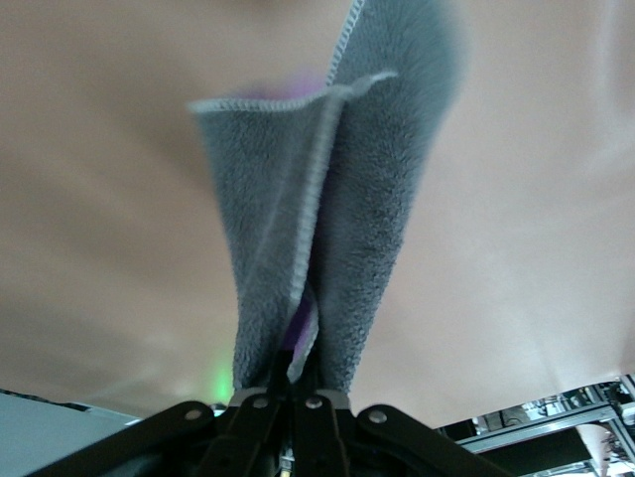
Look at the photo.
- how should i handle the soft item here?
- pinch an edge and lift slowly
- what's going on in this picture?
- a black gripper is holding a fuzzy grey-blue cloth with a bit of purple showing, in front of a plain beige surface.
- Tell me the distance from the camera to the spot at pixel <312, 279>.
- In this image, the depth of the spot at pixel <312, 279> is roughly 17.2 cm.
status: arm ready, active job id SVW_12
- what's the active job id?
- the active job id is SVW_12.
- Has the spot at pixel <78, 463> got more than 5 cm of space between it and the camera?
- Yes.
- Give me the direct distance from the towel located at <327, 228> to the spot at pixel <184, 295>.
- A straight line from the towel located at <327, 228> to the spot at pixel <184, 295> would be 46.1 cm long.
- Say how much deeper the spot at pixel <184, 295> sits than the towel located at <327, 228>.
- Compared with the towel located at <327, 228>, the spot at pixel <184, 295> is farther from the lens by 40.2 cm.
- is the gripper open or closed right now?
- closed, pinching something
